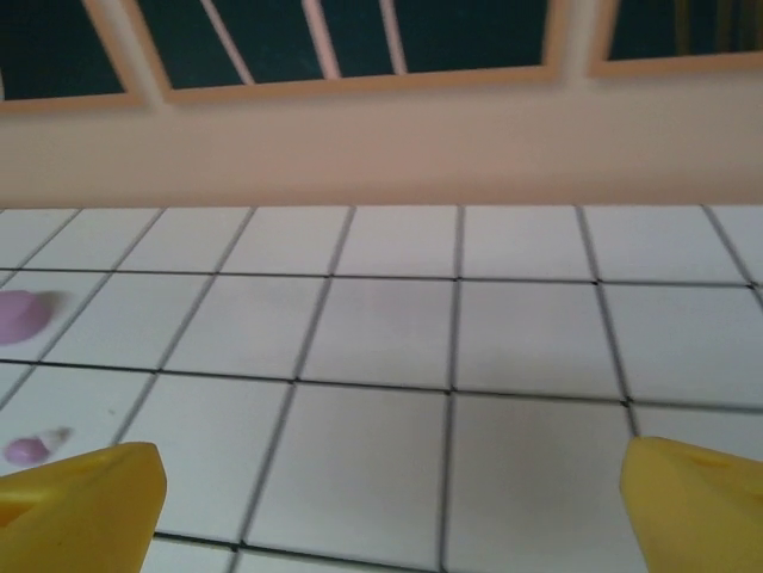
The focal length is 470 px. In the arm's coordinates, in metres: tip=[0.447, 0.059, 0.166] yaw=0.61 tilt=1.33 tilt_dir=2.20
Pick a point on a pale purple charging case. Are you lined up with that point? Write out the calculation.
Pale purple charging case: at (25, 315)
Spot straight below the gripper: below the picture
Gap right in the picture ≈ -0.291 m
Gap up in the picture ≈ 0.214 m
Picture right, in the arm's axes = (cos(yaw), sin(yaw)) = (cos(0.61), sin(0.61)) = (0.820, 0.573)
Picture up, in the arm's axes = (-sin(yaw), cos(yaw)) = (-0.573, 0.820)
Move = gap right * picture right + gap up * picture up = -0.291 * (0.820, 0.573) + 0.214 * (-0.573, 0.820) = (-0.361, 0.009) m
Target = tip + move = (0.447, 0.059) + (-0.361, 0.009) = (0.086, 0.068) m
Length of the move = sqrt((-0.361)^2 + 0.009^2) = 0.361 m
Lined up (within 0.02 m)? 0.361 >= 0.02, so no
